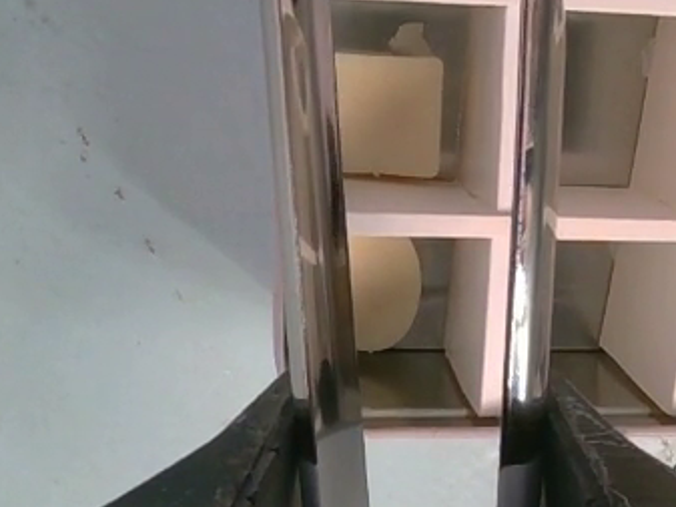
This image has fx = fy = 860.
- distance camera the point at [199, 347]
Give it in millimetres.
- Somewhere near 240 millimetres.
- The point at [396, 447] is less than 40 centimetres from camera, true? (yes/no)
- yes
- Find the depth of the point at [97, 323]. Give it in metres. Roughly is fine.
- 0.24 metres.
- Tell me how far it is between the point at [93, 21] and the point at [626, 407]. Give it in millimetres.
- It's about 158 millimetres.
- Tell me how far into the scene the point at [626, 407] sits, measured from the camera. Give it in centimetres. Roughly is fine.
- Depth: 19 centimetres.
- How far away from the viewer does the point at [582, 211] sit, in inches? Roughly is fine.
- Close to 7 inches.
